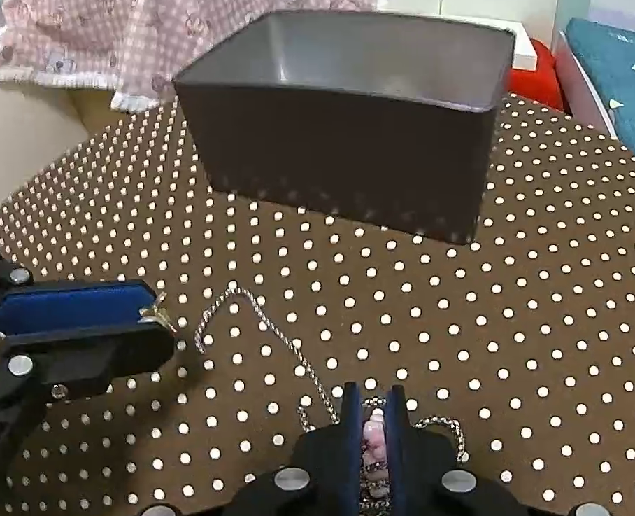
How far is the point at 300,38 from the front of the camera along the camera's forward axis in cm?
23.7

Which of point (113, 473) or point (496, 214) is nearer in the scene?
point (113, 473)

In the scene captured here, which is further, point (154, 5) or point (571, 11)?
point (571, 11)

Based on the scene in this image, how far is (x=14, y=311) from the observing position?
0.363 ft

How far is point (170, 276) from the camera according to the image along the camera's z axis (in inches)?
7.77

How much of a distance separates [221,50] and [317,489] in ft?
0.689

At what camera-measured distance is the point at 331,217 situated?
0.206m

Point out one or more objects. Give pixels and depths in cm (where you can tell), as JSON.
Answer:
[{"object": "open grey metal tin", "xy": [349, 169], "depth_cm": 17.9}, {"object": "pink charm", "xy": [372, 437]}, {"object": "silver chain necklace", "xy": [287, 342]}, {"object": "round table", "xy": [580, 358], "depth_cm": 14.0}]

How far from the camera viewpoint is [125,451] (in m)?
0.144

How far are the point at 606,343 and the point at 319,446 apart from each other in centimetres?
12.6

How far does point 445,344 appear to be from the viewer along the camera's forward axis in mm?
154

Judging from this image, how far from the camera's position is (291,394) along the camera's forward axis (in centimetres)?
15.1

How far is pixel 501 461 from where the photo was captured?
4.80 inches

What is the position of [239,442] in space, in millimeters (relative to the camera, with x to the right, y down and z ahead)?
(-29, 64, 142)

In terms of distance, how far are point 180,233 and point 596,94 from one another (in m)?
1.011

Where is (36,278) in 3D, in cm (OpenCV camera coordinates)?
(-16.6, 0.8, 21.5)

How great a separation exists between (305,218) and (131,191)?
0.391ft

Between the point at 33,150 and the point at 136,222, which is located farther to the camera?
the point at 33,150
